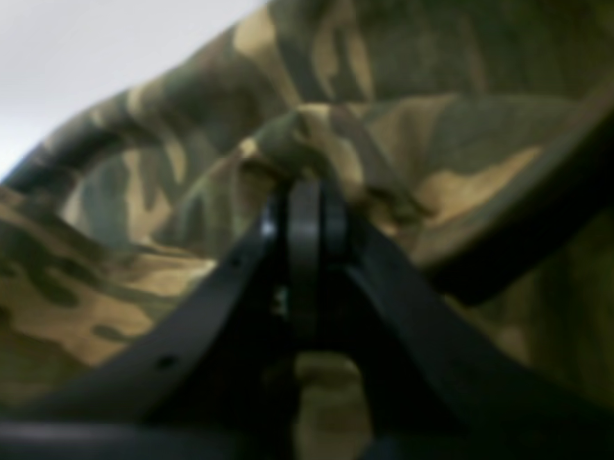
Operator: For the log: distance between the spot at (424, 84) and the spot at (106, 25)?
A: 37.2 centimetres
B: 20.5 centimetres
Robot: B
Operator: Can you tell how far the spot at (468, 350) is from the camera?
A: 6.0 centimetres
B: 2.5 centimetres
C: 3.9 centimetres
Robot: A
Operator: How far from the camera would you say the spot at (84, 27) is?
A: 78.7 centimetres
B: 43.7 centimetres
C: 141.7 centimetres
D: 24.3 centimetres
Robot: D
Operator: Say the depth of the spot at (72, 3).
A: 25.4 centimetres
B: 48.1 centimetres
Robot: A
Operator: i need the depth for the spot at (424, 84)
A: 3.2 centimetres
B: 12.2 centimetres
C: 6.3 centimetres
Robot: B
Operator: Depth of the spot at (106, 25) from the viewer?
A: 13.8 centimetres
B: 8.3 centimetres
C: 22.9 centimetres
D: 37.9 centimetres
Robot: C
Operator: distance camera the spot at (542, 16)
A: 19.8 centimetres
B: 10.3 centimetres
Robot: B
